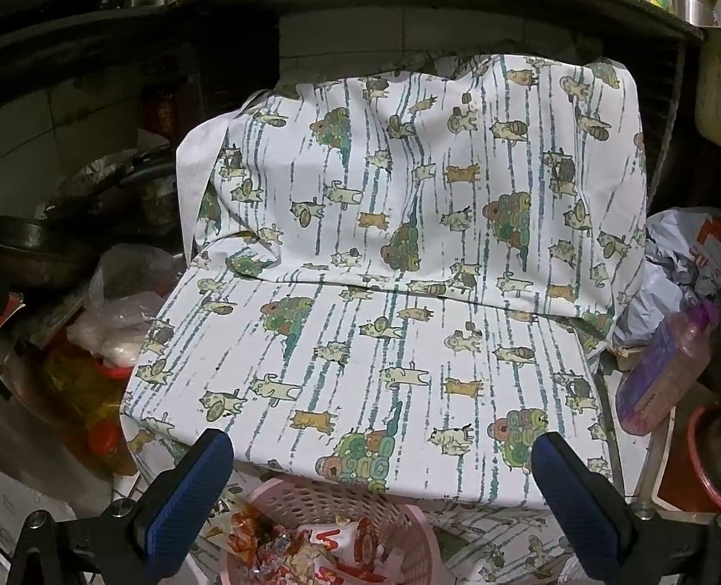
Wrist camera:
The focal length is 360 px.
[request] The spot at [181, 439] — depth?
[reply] I'd estimate 310 mm.
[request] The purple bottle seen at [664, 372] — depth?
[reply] I'd estimate 376 mm.
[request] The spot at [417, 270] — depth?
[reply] I'd estimate 506 mm.
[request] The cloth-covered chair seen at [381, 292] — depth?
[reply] I'd estimate 489 mm.
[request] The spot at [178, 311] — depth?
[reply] I'd estimate 450 mm.
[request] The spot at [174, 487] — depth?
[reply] I'd estimate 71 mm.
